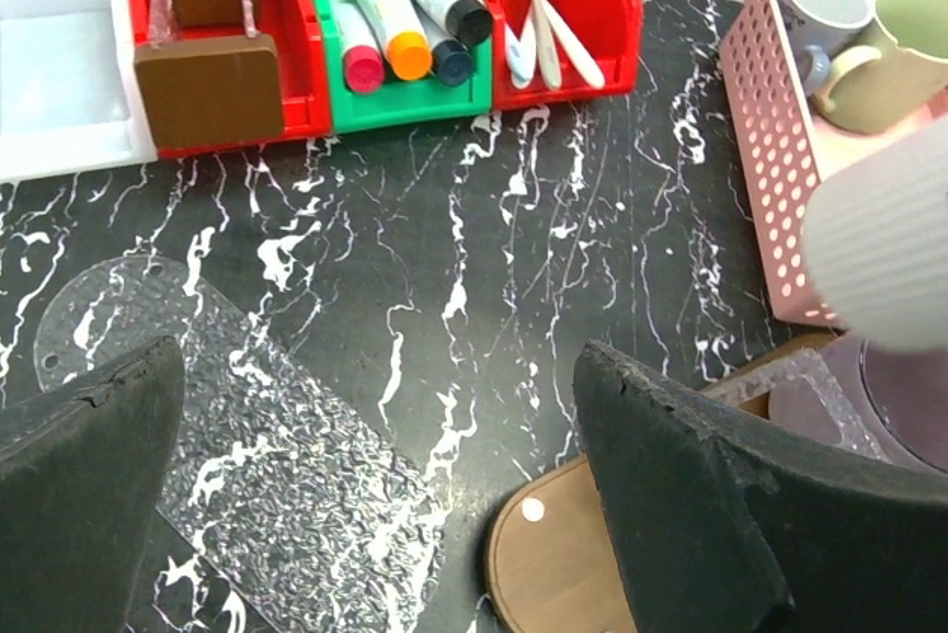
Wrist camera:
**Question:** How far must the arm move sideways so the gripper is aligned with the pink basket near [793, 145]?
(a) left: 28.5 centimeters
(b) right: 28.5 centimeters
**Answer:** b

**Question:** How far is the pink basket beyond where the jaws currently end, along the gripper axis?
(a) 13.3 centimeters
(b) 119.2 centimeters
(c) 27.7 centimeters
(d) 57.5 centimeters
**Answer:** c

